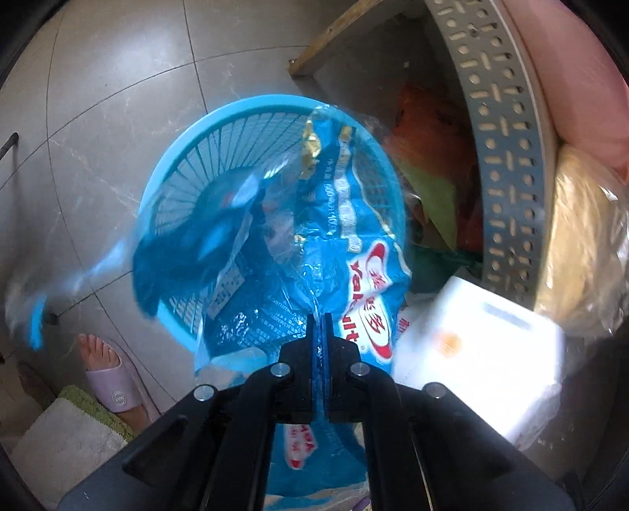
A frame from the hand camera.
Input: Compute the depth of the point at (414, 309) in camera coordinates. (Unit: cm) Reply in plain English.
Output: The point at (414, 309) has a depth from the camera of 49.2 centimeters.
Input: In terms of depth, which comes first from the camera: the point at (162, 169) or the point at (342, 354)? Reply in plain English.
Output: Depth-wise, of the point at (162, 169) and the point at (342, 354), the nearer is the point at (342, 354).
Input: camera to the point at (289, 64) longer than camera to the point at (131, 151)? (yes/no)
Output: Yes.
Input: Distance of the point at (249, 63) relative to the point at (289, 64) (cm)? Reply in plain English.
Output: In the real scene, the point at (289, 64) and the point at (249, 63) are separated by 7.3 centimeters, point to point.
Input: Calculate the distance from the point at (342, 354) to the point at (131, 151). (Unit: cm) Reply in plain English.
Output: Measured in 3D, the distance from the point at (342, 354) to the point at (131, 151) is 40.4 centimeters.
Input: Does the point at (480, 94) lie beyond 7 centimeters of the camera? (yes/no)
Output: Yes.
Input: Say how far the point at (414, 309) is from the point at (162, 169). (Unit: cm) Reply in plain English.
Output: In the real scene, the point at (414, 309) and the point at (162, 169) are separated by 50.8 centimeters, point to point.
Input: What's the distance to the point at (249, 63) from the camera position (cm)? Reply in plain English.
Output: The camera's distance to the point at (249, 63) comes out to 29.8 centimeters.
